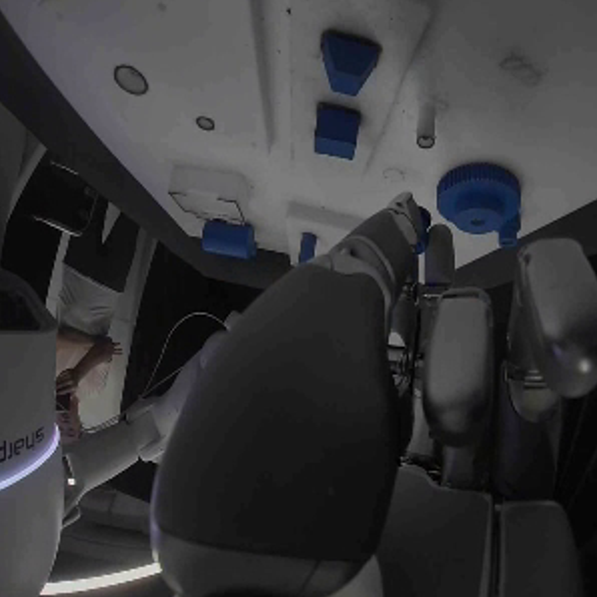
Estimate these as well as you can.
> What is the distance between the camera and the spot at <407, 91>?
111 millimetres.
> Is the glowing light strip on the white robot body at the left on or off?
On
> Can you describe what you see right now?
I see a robotic hand with grey fingers reaching toward a pale surface that holds several blue parts, including a round one with a toothed edge, with a white robot body and part of a person off to the left.
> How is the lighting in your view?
The scene is dim, with much of the picture in dark shadow.
> Give me the depth of the knob at pixel <479, 195>.
145 millimetres.
